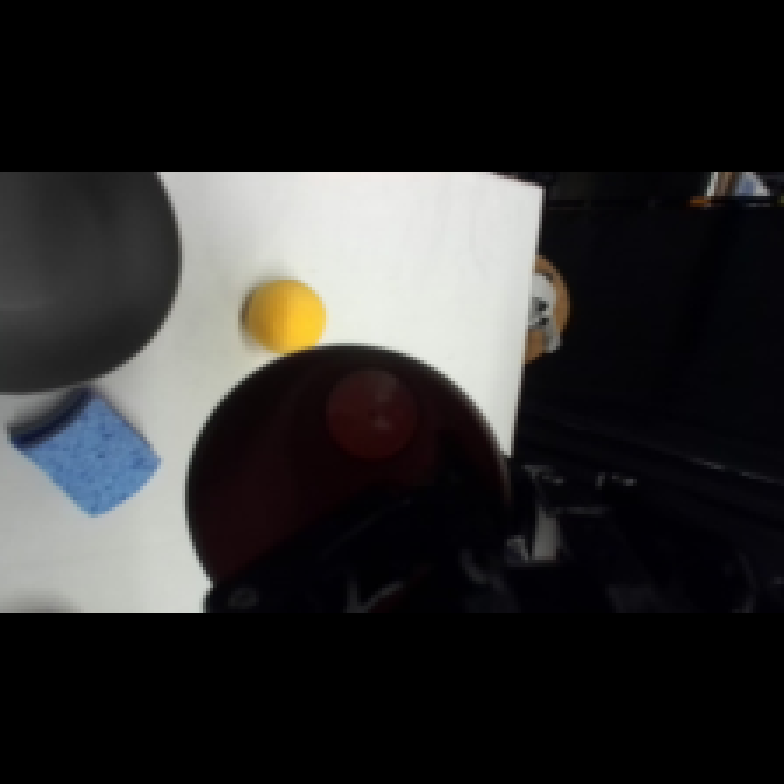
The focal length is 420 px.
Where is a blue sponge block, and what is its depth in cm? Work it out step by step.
Location: (85, 446)
Opposite edges: (52, 416), (131, 495)
Apparent size = sqrt((131 - 52)^2 + (495 - 416)^2) = 112 px
Real size: about 7.3 cm
Depth = focal length * real size / apparent size = 420 * 7.3 / 112 = 27.4 cm
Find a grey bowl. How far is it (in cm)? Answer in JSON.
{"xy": [92, 264], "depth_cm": 29.1}
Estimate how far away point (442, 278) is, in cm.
55.9
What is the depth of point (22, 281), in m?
0.271
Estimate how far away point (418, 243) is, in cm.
51.4
